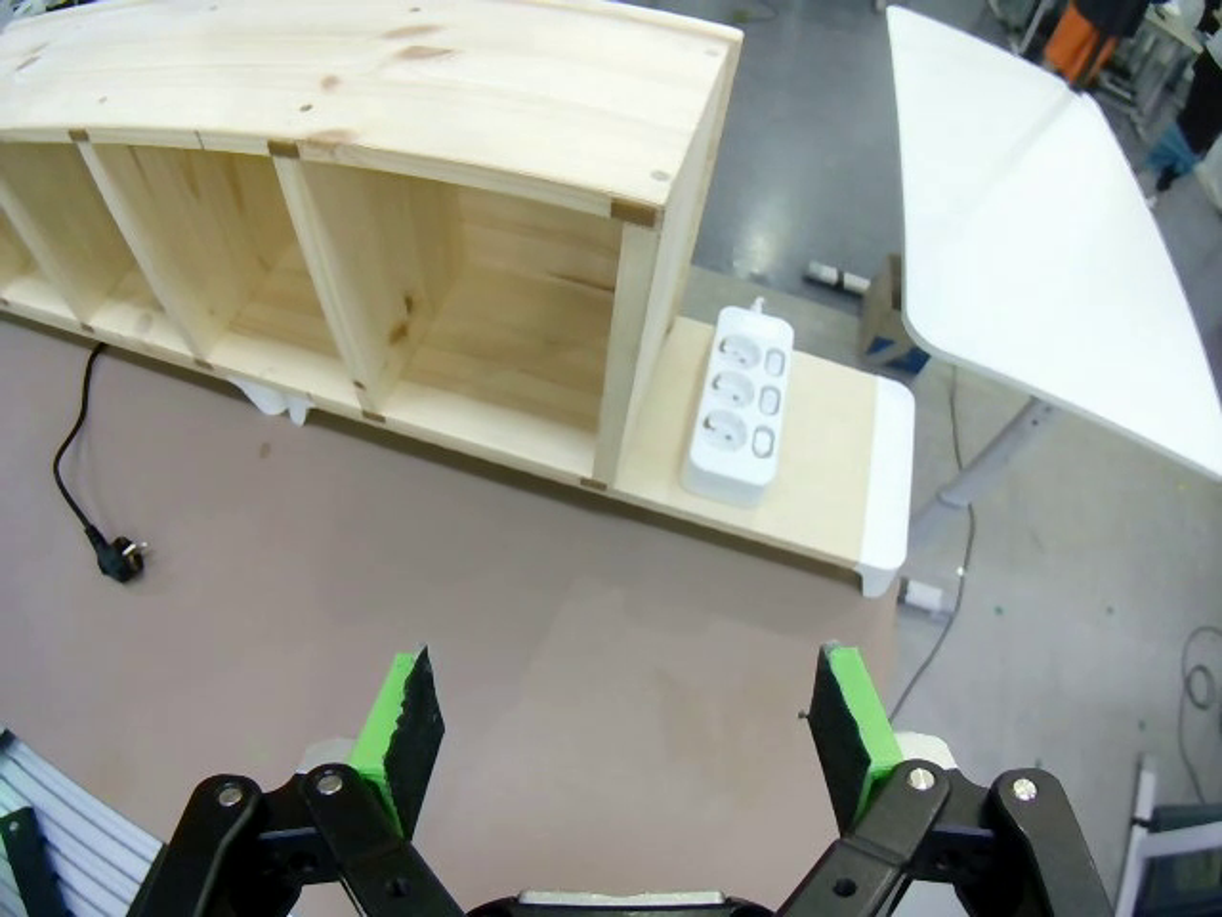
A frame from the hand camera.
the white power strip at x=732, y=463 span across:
6.9 centimeters
